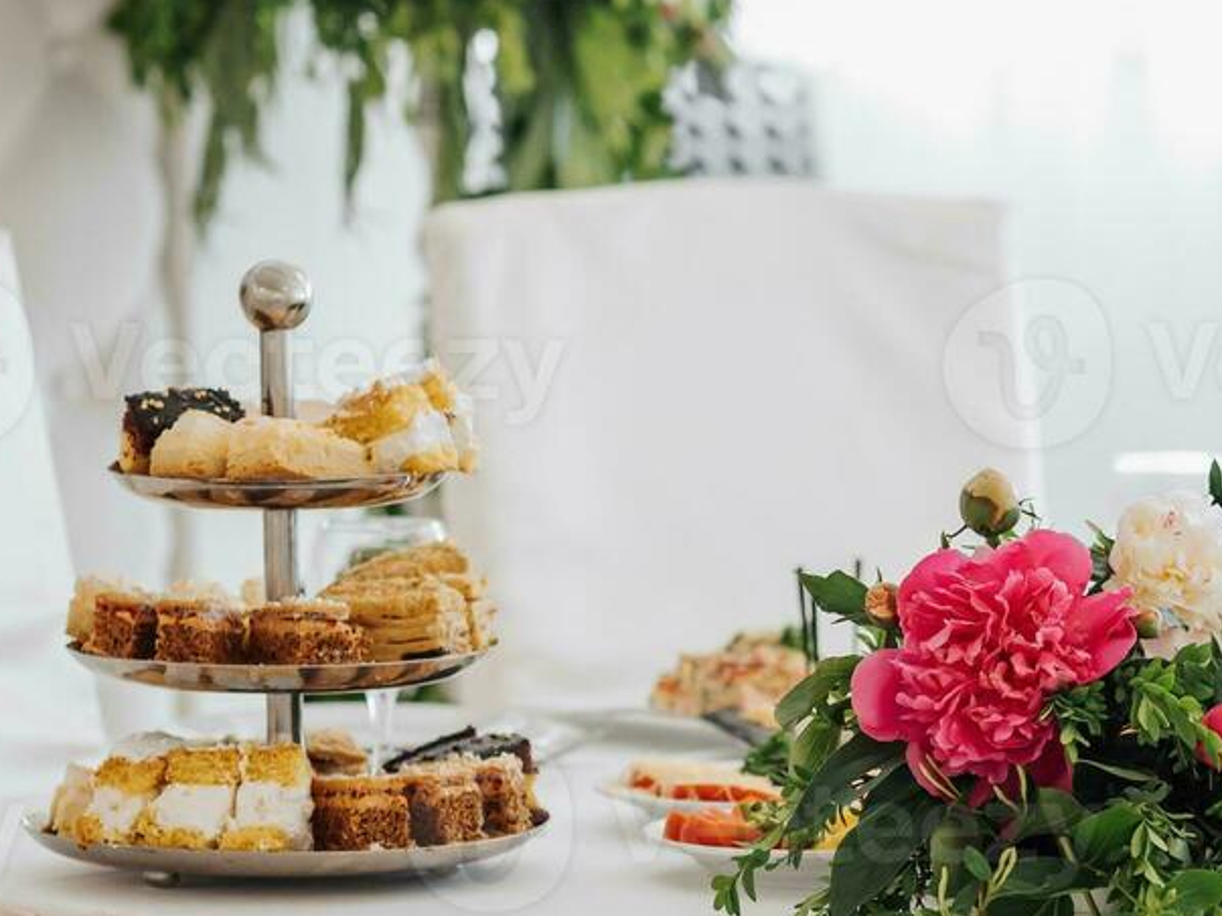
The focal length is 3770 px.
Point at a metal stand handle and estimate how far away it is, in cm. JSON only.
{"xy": [280, 527], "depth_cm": 210.1}
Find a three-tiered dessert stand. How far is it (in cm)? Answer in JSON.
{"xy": [280, 582], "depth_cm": 210.5}
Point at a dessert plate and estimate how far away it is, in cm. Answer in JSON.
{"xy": [284, 858], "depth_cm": 199.1}
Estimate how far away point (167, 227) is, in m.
3.63
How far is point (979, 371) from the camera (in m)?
3.11
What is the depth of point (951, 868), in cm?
177.6
